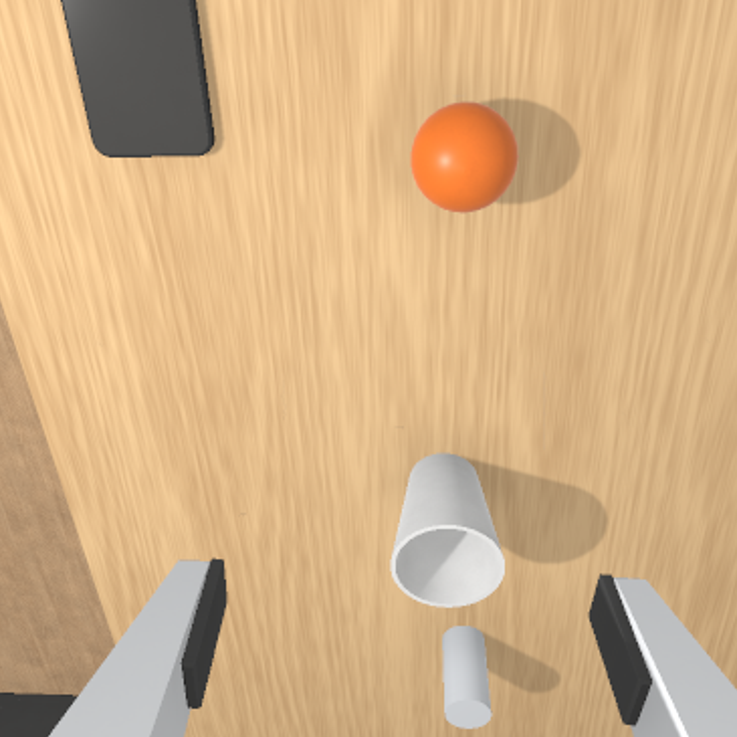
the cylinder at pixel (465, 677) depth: 538 millimetres
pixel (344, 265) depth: 422 millimetres
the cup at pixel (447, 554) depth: 477 millimetres
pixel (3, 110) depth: 388 millimetres
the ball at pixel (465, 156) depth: 330 millimetres
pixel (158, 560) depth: 565 millimetres
